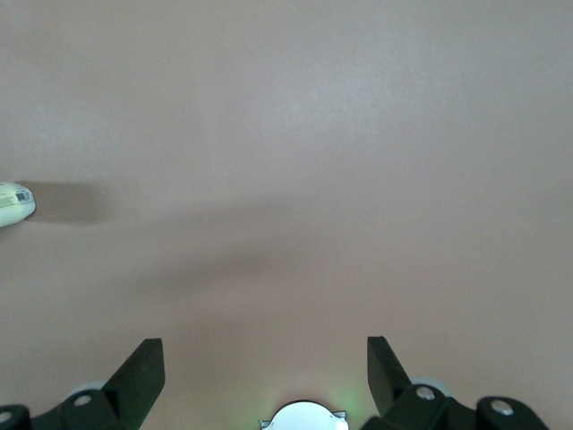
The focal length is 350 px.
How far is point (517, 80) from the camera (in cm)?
60.0
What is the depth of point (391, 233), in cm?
65.9
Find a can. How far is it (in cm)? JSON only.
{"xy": [13, 204], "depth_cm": 58.1}
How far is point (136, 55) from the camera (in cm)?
59.2
